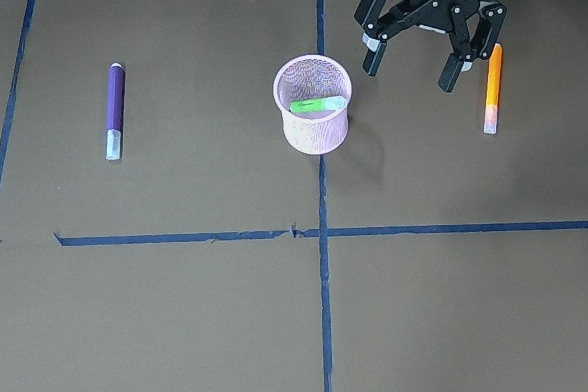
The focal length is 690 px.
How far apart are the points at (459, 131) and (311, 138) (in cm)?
19.4
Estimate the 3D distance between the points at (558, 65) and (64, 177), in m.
0.661
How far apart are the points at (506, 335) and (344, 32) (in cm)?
45.0
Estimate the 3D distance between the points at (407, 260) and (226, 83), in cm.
33.4
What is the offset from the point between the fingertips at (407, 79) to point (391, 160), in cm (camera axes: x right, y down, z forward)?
-1.2, 8.6, 16.4
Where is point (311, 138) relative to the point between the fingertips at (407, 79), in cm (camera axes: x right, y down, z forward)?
-11.1, 5.9, 13.7
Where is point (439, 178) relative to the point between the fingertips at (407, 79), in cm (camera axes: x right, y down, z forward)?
4.8, 10.9, 15.3
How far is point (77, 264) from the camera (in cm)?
80.8
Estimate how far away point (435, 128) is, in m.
0.896
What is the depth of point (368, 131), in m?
0.891
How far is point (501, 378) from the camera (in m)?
0.773
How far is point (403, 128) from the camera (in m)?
0.892
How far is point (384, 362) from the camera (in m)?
0.778
